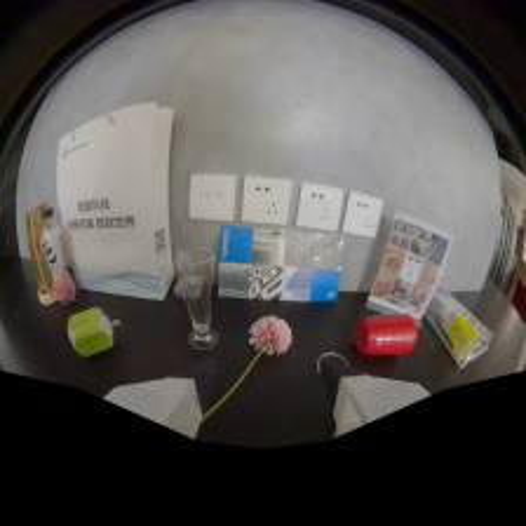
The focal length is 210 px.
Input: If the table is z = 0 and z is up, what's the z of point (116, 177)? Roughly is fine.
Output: 24 cm
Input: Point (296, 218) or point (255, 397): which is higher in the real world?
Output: Point (296, 218)
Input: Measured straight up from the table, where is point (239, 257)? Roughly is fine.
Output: 8 cm
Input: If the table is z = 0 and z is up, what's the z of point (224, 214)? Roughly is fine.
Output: 15 cm
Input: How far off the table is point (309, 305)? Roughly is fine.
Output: 0 cm
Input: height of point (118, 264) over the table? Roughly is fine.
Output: 8 cm
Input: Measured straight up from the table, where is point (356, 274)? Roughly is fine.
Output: 5 cm
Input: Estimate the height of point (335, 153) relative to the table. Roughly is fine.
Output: 30 cm
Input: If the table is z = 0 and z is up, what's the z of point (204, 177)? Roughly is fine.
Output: 22 cm
